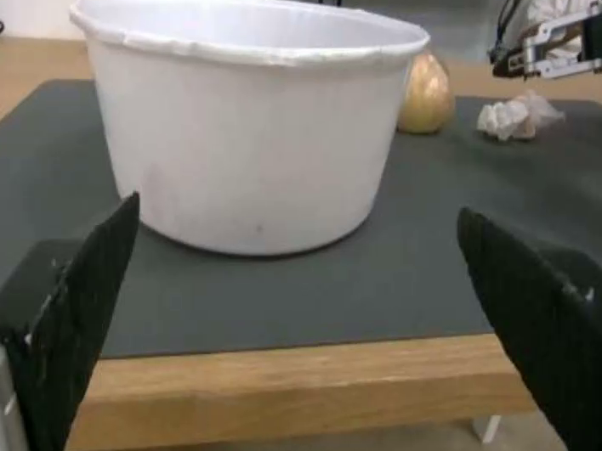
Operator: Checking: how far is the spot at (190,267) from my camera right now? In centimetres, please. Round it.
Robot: roughly 24 centimetres
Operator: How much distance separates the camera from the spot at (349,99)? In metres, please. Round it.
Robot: roughly 0.22 metres
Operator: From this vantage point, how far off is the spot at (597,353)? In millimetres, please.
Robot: roughly 84 millimetres
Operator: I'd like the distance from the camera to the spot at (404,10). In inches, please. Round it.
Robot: roughly 118 inches
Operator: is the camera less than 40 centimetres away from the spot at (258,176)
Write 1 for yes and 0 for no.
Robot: 1
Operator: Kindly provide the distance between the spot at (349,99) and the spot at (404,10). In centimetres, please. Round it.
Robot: roughly 308 centimetres
